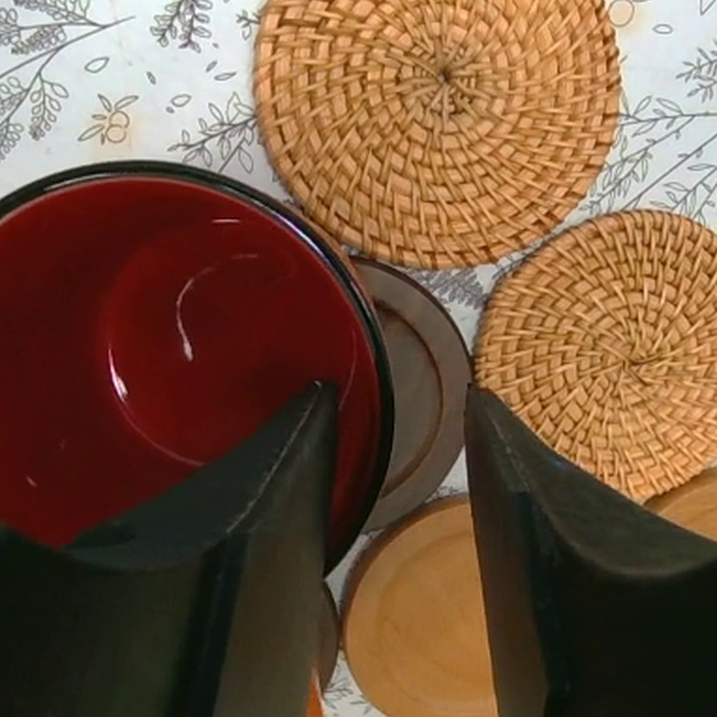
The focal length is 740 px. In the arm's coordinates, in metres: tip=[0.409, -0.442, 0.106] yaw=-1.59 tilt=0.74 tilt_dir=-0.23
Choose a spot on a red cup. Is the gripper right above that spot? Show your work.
Red cup: pixel (122, 350)
Where the gripper would land: (400, 399)
Gap right in the picture ≈ -0.061 m
Gap up in the picture ≈ 0.004 m
Picture right, in the arm's axes = (cos(yaw), sin(yaw)) = (cos(-1.59), sin(-1.59)) = (-0.019, -1.000)
Picture up, in the arm's axes = (-sin(yaw), cos(yaw)) = (1.000, -0.019)
Move = gap right * picture right + gap up * picture up = -0.061 * (-0.019, -1.000) + 0.004 * (1.000, -0.019) = (0.005, 0.061) m
New position = tip + move = (0.409, -0.442) + (0.005, 0.061) = (0.414, -0.381) m
Length of the move = sqrt(0.005^2 + 0.061^2) = 0.061 m
Lined up (within 0.02 m)? 0.061 >= 0.02, so no
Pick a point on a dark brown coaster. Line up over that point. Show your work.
Dark brown coaster: pixel (423, 391)
Where the gripper would land: (400, 399)
Gap right in the picture ≈ 0.019 m
Gap up in the picture ≈ -0.019 m
Picture right, in the arm's axes = (cos(yaw), sin(yaw)) = (cos(-1.59), sin(-1.59)) = (-0.019, -1.000)
Picture up, in the arm's axes = (-sin(yaw), cos(yaw)) = (1.000, -0.019)
Move = gap right * picture right + gap up * picture up = 0.019 * (-0.019, -1.000) + (-0.019) * (1.000, -0.019) = (-0.019, -0.019) m
New position = tip + move = (0.409, -0.442) + (-0.019, -0.019) = (0.390, -0.461) m
Length of the move = sqrt((-0.019)^2 + (-0.019)^2) = 0.027 m
Lined up already (within 0.02 m)? 0.027 >= 0.02, so no
